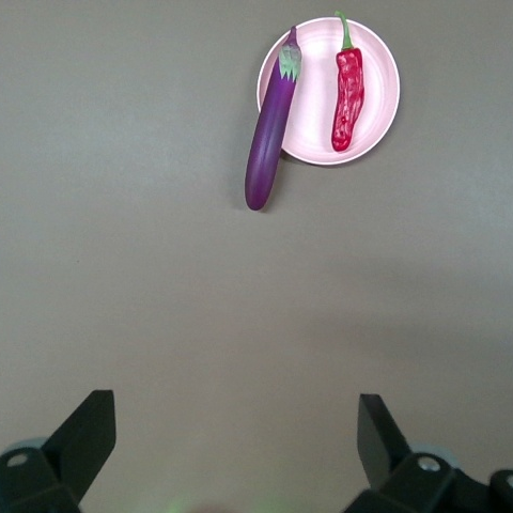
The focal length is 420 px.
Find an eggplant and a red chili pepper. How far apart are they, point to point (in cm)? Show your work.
Eggplant: at (270, 130), depth ~ 55.1 cm
Red chili pepper: at (351, 75), depth ~ 55.9 cm
Difference across the image ~ 13.4 cm
Depth difference = 55.9 - 55.1 = 0.8 cm
Straight-line distance = sqrt(difference across the image**2 + depth difference**2) = sqrt(13.4**2 + 0.8**2) = 13.4 cm
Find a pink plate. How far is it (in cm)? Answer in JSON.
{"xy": [320, 36], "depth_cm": 58.2}
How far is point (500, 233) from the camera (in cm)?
61.5
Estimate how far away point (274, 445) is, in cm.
68.2
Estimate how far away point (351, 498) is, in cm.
68.8
